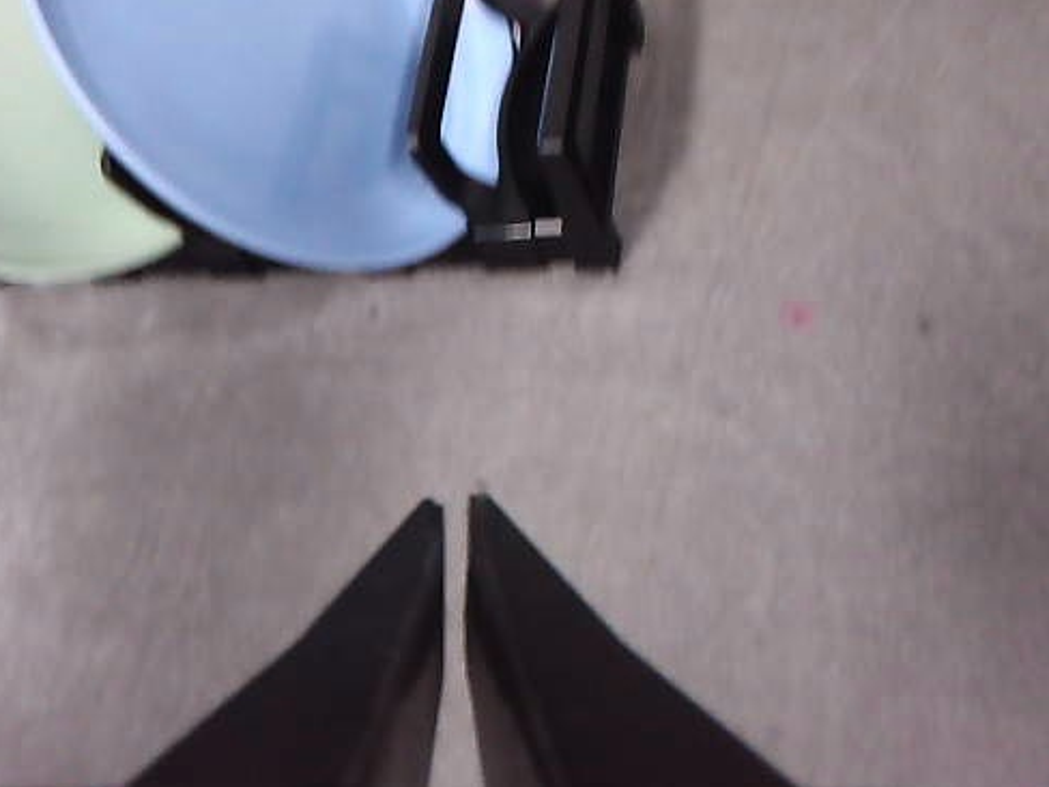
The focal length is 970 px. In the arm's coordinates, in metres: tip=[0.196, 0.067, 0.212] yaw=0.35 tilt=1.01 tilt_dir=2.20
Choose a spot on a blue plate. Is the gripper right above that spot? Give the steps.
Blue plate: at (231, 24)
Where the gripper would land: (728, 755)
Error right in the image ≈ -0.118 m
Error up in the image ≈ 0.224 m
Image right, in the arm's axes = (cos(yaw), sin(yaw)) = (cos(0.35), sin(0.35)) = (0.939, 0.343)
Image up, in the arm's axes = (-sin(yaw), cos(yaw)) = (-0.343, 0.939)
Move = error right · image right + error up · image up = -0.118 · (0.939, 0.343) + 0.224 · (-0.343, 0.939) = (-0.188, 0.170) m
Target = tip + move = (0.196, 0.067) + (-0.188, 0.170) = (0.008, 0.237) m
Length of the move = √((-0.188)² + 0.170²) = 0.253 m
Lined up (within 0.02 m)? 0.253 ≥ 0.02, so no
